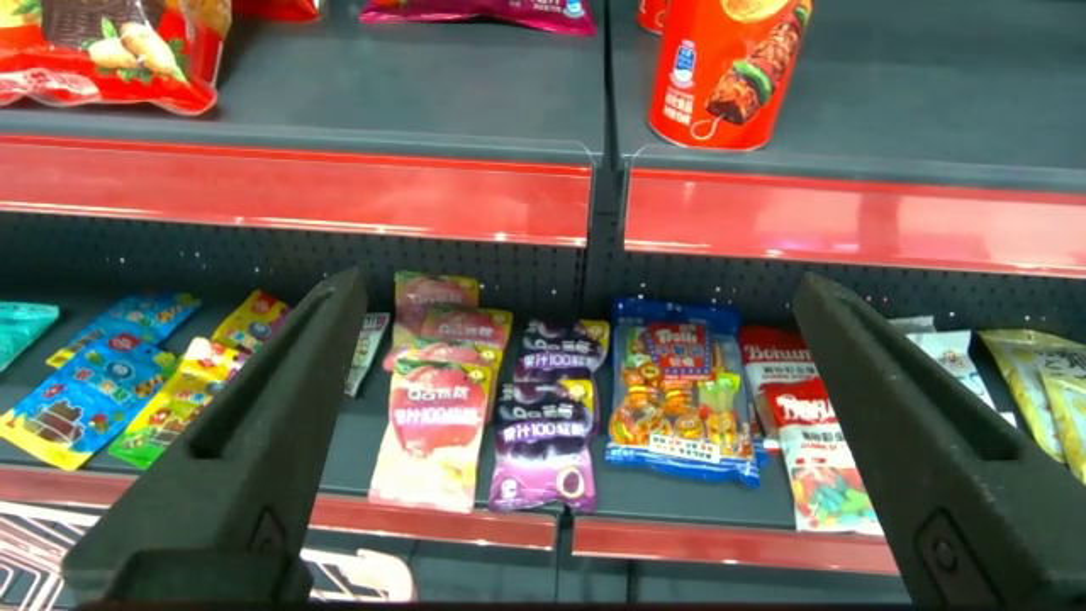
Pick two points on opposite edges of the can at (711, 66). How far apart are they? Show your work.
Real size ≈ 6.1 cm
Endpoints: (658, 57), (789, 80)
Apparent size = sqrt((789 - 658)^2 + (80 - 57)^2) = 133 px
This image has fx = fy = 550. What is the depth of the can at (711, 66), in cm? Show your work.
Depth = focal length * real size / apparent size = 550 * 6.1 / 133 = 25.2 cm
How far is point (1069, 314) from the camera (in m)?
0.73
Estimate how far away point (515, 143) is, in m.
0.26
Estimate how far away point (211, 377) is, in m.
0.68
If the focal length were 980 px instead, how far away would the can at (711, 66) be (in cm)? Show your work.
Depth = focal length * real size / apparent size = 980 * 6.1 / 133 = 44.9 cm
